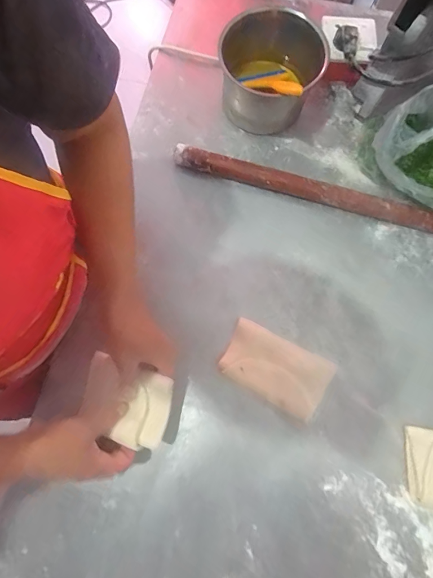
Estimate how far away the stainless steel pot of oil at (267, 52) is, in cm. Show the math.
Opposite edges: (273, 7), (273, 135)
Physical size ≈ 19.7 cm
Size in the image = 135 − 7 = 128 px
Focal length ≈ 360 px
Depth = focal length × physical size ÷ size in the image = 360 × 19.7 ÷ 128 = 55.4 cm
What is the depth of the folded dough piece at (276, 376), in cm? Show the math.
Opposite edges: (226, 346), (323, 396)
Physical size ≈ 14.4 cm
Size in the image = √((323 − 226)² + (396 − 346)²) = 109 px
Depth = focal length × physical size ÷ size in the image = 360 × 14.4 ÷ 109 = 47.6 cm
